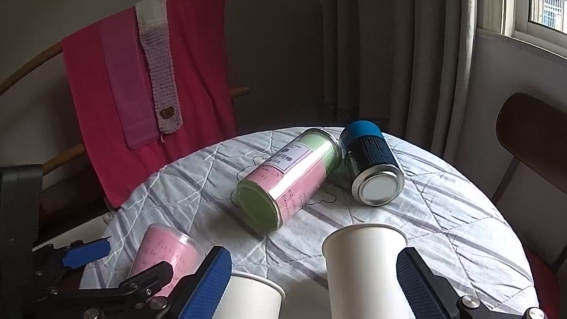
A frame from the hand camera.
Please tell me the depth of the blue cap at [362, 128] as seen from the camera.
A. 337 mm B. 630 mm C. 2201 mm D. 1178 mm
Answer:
A.
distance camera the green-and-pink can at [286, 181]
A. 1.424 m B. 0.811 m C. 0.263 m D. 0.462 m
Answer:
C.
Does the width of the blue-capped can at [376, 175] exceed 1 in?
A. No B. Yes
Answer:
B.
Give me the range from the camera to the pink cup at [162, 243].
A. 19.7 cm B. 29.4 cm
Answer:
A.
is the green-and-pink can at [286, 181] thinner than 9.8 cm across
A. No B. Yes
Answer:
B.
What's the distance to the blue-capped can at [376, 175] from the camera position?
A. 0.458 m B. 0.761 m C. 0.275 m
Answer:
C.
